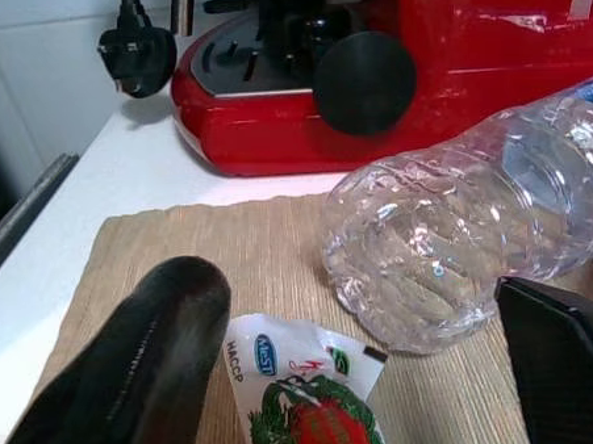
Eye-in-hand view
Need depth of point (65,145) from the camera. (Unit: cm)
56.1 centimeters.
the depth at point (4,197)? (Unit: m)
Depth: 0.544 meters.
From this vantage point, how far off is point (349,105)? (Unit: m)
0.257 meters or so.
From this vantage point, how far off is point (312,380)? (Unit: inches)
Around 5.9 inches.
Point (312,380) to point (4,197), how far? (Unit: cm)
The distance is about 49.9 centimeters.
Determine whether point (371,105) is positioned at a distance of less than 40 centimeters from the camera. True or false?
True.
